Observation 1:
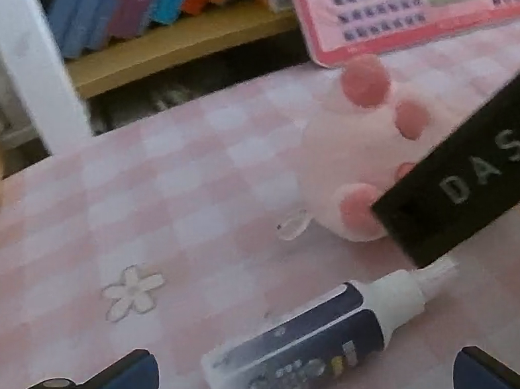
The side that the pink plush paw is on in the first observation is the right.
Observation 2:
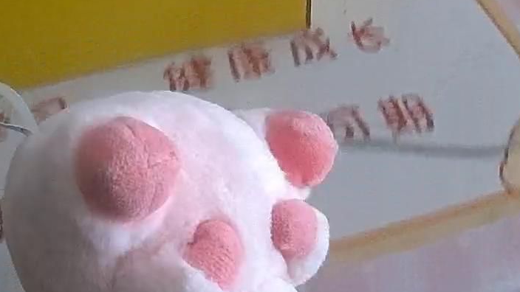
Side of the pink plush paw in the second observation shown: left.
